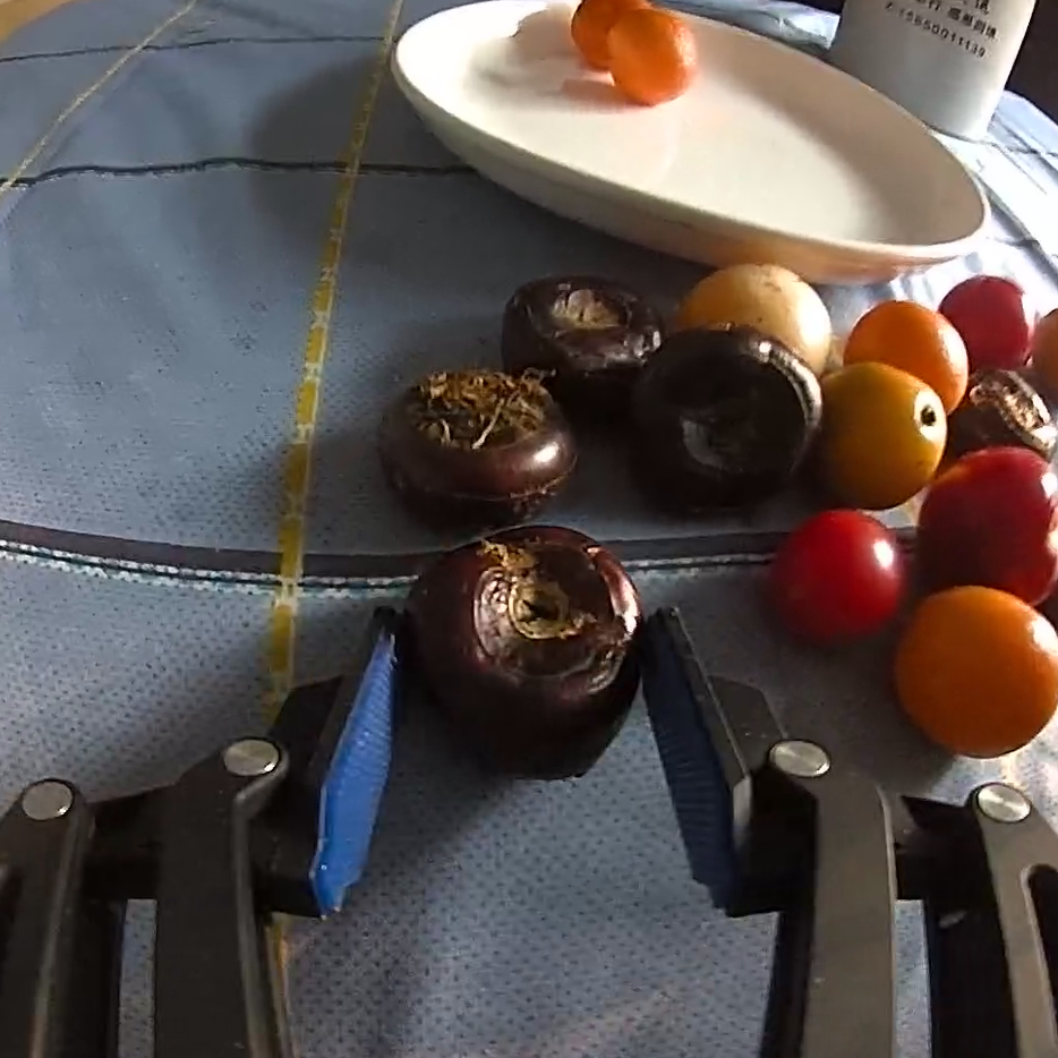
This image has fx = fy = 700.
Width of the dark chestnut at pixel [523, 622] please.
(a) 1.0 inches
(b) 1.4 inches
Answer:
b
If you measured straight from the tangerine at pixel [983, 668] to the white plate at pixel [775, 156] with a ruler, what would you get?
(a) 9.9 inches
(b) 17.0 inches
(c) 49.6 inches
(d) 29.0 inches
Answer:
a
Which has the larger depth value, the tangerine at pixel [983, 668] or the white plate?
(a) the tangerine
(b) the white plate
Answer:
b
